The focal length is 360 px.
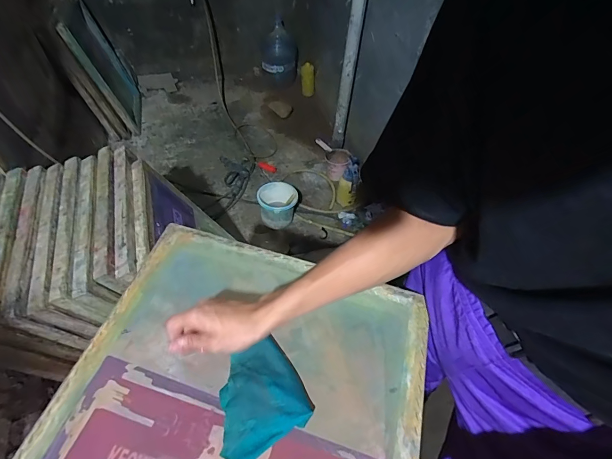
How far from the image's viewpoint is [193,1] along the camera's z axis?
6.817 ft

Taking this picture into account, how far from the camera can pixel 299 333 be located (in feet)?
1.74

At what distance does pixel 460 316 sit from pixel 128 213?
79.5cm

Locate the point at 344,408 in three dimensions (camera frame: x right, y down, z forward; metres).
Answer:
(0.048, 0.231, 0.462)

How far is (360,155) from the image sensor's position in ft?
6.28

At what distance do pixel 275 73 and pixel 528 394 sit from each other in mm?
2382

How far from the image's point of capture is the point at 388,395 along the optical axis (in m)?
0.48

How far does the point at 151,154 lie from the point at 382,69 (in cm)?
138.3

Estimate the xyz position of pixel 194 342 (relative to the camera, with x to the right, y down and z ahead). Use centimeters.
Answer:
(-13.8, 13.9, 43.1)

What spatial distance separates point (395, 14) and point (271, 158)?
998 mm

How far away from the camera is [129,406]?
1.442ft

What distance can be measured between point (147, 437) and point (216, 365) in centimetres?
11.2

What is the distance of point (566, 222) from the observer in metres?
0.22

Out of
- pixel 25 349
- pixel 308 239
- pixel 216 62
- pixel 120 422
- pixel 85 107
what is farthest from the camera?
pixel 216 62

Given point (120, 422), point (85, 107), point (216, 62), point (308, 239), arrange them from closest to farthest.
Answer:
1. point (120, 422)
2. point (308, 239)
3. point (85, 107)
4. point (216, 62)

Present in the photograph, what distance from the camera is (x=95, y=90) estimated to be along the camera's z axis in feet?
6.72

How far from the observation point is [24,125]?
4.704 feet

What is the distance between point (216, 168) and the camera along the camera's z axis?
2002mm

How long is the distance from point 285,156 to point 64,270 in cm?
148.6

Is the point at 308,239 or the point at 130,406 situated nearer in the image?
the point at 130,406

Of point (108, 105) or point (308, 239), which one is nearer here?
point (308, 239)

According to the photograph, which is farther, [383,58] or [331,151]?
[331,151]

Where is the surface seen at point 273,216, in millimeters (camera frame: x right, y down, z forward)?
(-158, -62, 1682)
